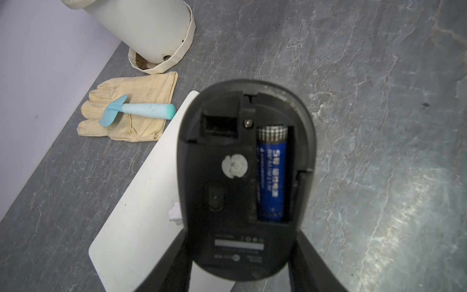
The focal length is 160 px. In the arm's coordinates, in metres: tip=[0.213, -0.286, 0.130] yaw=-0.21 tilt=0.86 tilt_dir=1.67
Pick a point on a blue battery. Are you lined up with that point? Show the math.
Blue battery: at (271, 144)
Spot straight below the gripper: (235, 236)
Gap right in the image ≈ 0.029 m
Gap up in the image ≈ 0.037 m
Image right, in the arm's axes = (cos(yaw), sin(yaw)) = (cos(-0.21), sin(-0.21)) = (0.978, -0.208)
Image up, in the arm's axes = (-sin(yaw), cos(yaw)) = (0.208, 0.978)
Move = gap right * image right + gap up * image up = 0.029 * (0.978, -0.208) + 0.037 * (0.208, 0.978) = (0.036, 0.030) m
Target = tip + move = (0.213, -0.286) + (0.036, 0.030) = (0.249, -0.256) m
Length of the move = sqrt(0.036^2 + 0.030^2) = 0.047 m
Lined up (within 0.02 m)? 0.047 >= 0.02, so no
